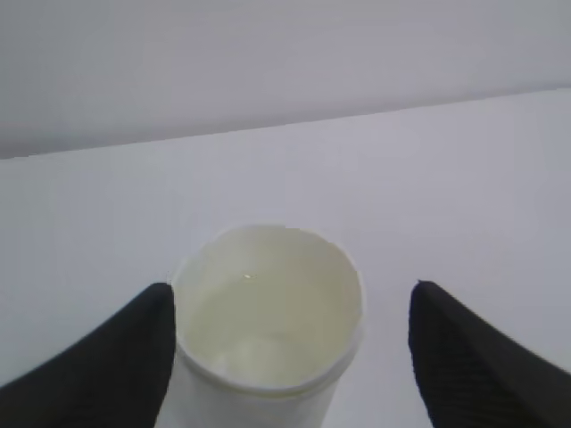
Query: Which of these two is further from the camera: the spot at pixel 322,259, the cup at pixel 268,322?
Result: the cup at pixel 268,322
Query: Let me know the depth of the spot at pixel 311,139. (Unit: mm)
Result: 429 mm
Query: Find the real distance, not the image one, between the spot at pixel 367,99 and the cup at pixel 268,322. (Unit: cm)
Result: 34.5 cm
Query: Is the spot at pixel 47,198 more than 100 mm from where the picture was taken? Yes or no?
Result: yes
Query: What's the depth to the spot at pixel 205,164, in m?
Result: 0.378 m
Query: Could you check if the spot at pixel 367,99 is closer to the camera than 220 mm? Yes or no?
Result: no
